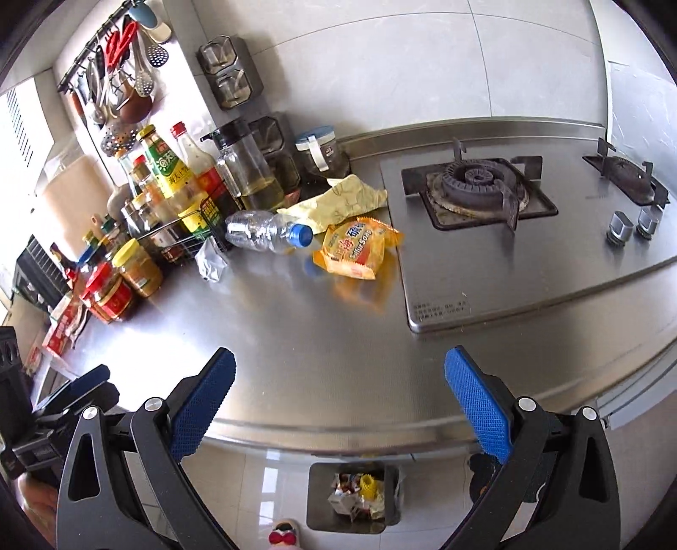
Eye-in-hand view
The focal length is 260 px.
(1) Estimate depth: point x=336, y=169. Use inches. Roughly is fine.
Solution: I'd say 20 in.
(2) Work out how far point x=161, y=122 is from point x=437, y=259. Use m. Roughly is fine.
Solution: Roughly 0.59 m in a straight line.
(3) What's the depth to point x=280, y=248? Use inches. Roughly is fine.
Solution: Roughly 14 in.
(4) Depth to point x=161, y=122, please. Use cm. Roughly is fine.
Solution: I'd say 39 cm.
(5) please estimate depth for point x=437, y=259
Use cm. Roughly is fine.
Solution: Roughly 26 cm.
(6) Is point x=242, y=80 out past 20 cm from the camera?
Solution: Yes.
